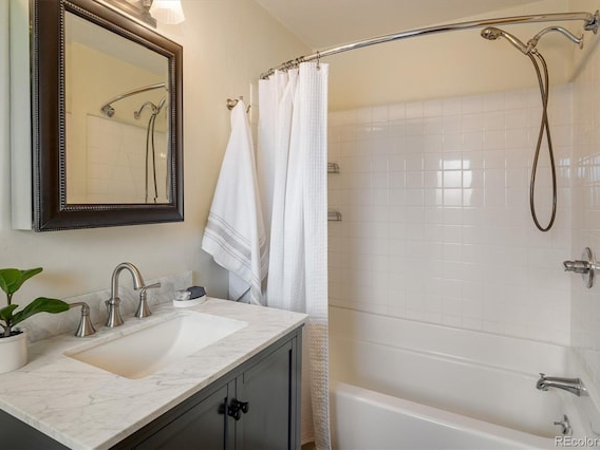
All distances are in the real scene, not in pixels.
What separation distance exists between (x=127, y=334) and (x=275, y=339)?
0.49 meters

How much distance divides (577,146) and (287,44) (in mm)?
1720

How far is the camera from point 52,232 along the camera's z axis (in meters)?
1.04

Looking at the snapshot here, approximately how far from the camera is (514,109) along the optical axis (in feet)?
6.62

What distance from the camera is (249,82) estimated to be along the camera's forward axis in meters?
1.85

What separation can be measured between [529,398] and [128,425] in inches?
80.9

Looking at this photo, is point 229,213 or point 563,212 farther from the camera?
point 563,212

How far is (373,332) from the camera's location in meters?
2.33

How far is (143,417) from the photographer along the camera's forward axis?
0.66 m

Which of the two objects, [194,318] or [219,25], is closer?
[194,318]

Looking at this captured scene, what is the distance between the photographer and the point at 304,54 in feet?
7.98

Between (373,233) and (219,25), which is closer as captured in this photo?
(219,25)

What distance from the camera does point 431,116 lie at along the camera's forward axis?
2.22m

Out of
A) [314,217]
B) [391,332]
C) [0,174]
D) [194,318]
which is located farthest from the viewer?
[391,332]

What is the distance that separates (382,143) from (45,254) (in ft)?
6.59

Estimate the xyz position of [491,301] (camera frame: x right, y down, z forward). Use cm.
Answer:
(115, 46, 211)

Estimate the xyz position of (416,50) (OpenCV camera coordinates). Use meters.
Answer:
(0.77, -1.16, 2.30)

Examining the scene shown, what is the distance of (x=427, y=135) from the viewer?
7.32 ft

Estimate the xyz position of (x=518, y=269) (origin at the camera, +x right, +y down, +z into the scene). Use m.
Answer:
(1.26, 0.26, 2.05)

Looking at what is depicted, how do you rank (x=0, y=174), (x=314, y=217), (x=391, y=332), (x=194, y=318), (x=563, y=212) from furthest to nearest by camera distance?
(x=391, y=332), (x=563, y=212), (x=314, y=217), (x=194, y=318), (x=0, y=174)

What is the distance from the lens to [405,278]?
233 centimetres

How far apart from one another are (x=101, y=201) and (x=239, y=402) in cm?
78

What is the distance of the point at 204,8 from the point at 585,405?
236 centimetres
